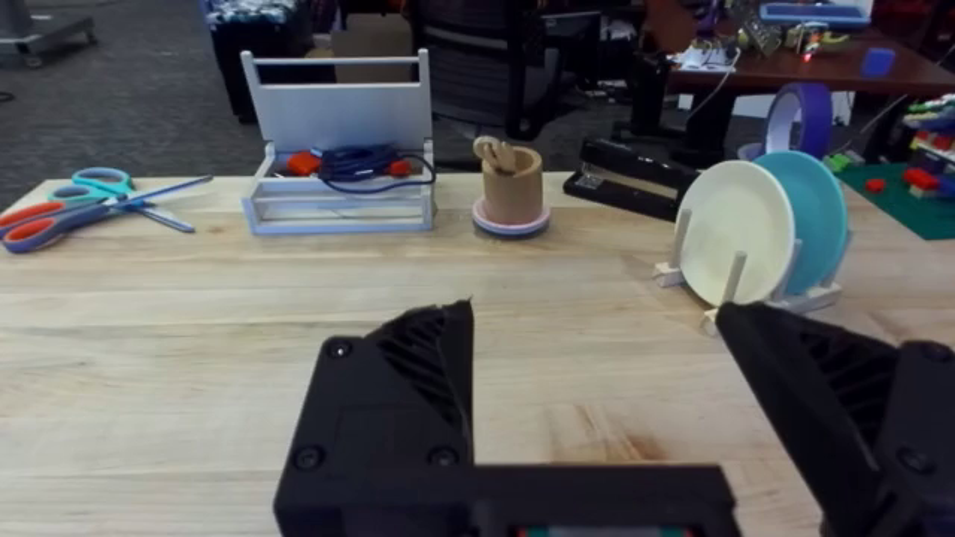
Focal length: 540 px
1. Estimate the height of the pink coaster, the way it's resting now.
Approximately 0.019 m.
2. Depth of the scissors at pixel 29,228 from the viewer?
Approximately 0.546 m.
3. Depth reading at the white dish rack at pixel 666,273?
Approximately 0.472 m.
